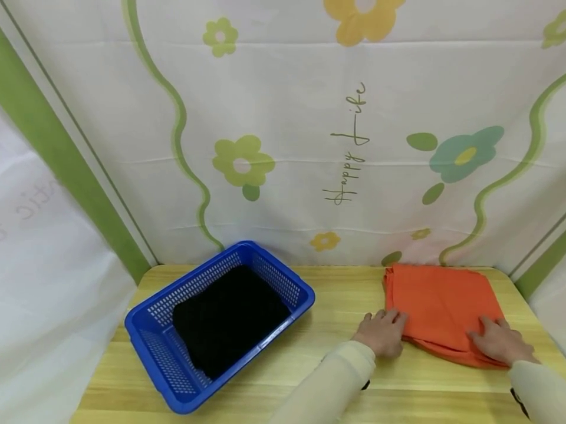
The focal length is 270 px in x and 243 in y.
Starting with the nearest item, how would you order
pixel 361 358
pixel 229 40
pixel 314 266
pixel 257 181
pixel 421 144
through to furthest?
1. pixel 229 40
2. pixel 361 358
3. pixel 421 144
4. pixel 257 181
5. pixel 314 266

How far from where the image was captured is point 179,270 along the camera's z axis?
0.846m

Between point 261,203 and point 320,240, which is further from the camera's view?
point 320,240

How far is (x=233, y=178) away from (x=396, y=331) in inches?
18.24

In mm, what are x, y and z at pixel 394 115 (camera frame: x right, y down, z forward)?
(180, -174, 446)

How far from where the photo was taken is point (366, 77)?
0.403 m

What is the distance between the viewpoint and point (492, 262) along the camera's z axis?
0.762m

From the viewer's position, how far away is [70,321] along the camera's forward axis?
508mm

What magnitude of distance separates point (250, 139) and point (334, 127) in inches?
5.88

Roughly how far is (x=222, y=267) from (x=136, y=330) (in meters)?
0.235

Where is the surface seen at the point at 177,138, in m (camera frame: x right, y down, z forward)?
(-0.198, -0.154, 0.511)

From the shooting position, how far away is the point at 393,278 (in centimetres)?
70.5

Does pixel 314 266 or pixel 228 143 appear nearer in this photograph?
pixel 228 143

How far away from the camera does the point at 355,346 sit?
45.1cm

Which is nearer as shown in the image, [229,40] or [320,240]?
[229,40]

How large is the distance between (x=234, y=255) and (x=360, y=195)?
366 mm

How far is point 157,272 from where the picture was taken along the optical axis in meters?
0.815

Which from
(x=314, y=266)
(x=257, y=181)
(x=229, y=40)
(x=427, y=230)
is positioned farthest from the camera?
(x=314, y=266)

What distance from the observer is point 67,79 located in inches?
16.79

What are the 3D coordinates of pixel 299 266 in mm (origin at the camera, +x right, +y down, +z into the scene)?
(49, 180, 809)

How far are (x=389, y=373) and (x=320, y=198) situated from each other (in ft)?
1.418

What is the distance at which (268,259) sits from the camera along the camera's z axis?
0.698 meters

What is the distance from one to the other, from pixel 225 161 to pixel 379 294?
0.519 metres
